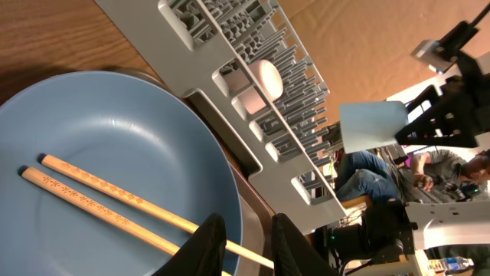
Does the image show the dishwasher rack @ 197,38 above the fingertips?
Yes.
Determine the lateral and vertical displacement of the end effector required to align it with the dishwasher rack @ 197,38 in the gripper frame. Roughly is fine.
You'd move 6 centimeters to the left and 5 centimeters up.
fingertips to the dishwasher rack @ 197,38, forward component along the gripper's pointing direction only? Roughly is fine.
Roughly 24 centimeters ahead of the tips.
